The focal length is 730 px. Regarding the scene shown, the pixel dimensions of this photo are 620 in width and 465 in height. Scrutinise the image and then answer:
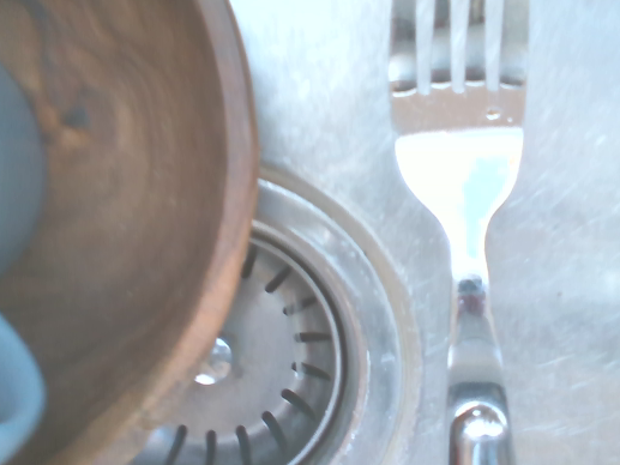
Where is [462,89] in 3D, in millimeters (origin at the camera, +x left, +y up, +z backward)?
(-33, 31, -154)

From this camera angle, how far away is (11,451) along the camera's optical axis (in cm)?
12.7

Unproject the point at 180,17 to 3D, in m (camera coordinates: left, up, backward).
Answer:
(0.027, 0.045, -0.153)

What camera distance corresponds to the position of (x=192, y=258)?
0.529 ft

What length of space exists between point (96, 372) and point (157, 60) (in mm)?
73

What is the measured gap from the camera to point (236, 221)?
0.140 meters

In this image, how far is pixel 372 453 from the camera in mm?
194

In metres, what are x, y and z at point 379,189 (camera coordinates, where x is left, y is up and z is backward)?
(-0.018, 0.011, -0.190)

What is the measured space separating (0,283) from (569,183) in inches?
5.69

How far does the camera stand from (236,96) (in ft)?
0.460

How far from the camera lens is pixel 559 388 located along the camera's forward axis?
7.55 inches

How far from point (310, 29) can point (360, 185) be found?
0.138 ft

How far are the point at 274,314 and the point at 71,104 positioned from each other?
0.079 metres

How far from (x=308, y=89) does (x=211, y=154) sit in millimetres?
43

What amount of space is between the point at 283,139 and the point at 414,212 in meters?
0.039

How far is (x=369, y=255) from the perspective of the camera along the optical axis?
19.1 cm

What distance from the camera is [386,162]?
0.190 metres

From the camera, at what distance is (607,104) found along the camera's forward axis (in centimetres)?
18.7
